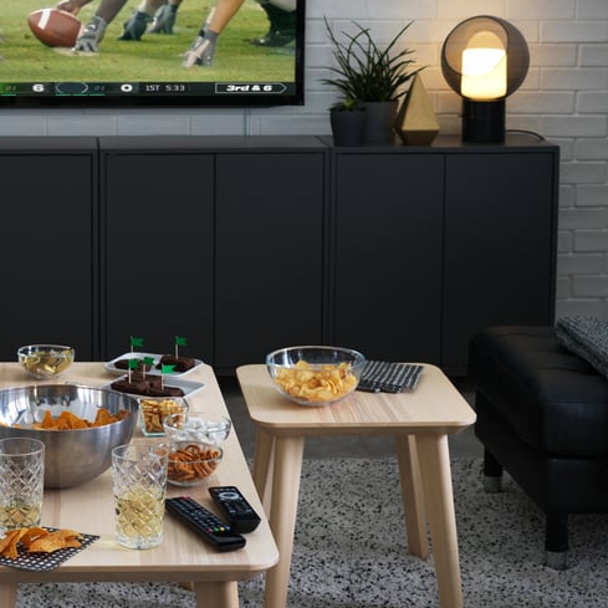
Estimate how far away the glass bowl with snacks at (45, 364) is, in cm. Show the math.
Edges: (17, 359), (74, 359)
True span ~ 13.5 cm
Span in pixels = 74 - 17 = 57 px
Focal length ~ 1460 px
Distance from the camera = focal length * true span / span in pixels = 1460 * 13.5 / 57 = 345.8 cm
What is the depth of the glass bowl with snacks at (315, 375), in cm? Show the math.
Edges: (265, 366), (364, 366)
True span ~ 22.2 cm
Span in pixels = 364 - 265 = 99 px
Distance from the camera = focal length * true span / span in pixels = 1460 * 22.2 / 99 = 327.4 cm
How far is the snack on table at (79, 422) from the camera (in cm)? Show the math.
Edges: (40, 421), (124, 418)
True span ~ 15.7 cm
Span in pixels = sqrt((124 - 40)**2 + (421 - 418)**2) = 84 px
Distance from the camera = focal length * true span / span in pixels = 1460 * 15.7 / 84 = 272.9 cm
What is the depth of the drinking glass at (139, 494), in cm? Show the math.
Edges: (140, 440), (140, 550)
True span ~ 18.1 cm
Span in pixels = 550 - 440 = 110 px
Distance from the camera = focal length * true span / span in pixels = 1460 * 18.1 / 110 = 240.2 cm
